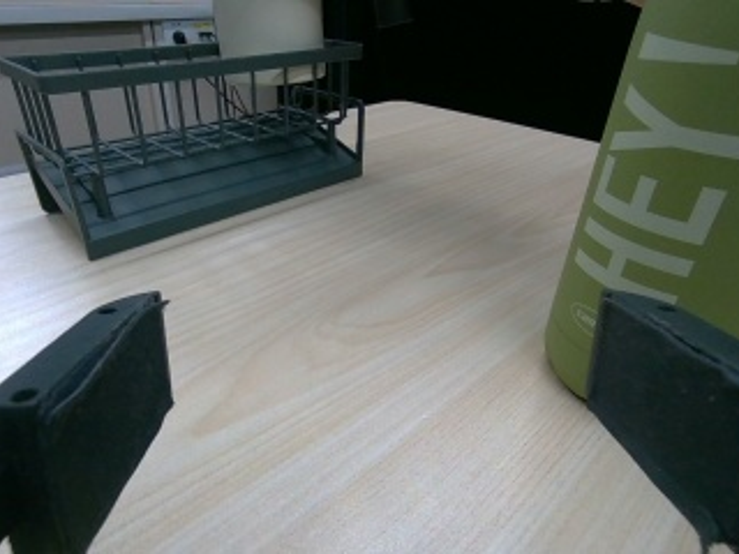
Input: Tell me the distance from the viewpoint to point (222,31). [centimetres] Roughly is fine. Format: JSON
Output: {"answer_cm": 34}
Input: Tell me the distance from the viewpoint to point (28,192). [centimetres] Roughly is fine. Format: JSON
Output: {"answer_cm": 37}
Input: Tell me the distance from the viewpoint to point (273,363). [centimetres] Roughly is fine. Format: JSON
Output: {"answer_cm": 22}
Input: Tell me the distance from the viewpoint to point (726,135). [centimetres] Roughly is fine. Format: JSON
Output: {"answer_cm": 14}
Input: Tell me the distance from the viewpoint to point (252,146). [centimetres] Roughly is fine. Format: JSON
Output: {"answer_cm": 40}
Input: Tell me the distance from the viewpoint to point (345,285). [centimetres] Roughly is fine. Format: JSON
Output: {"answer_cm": 28}
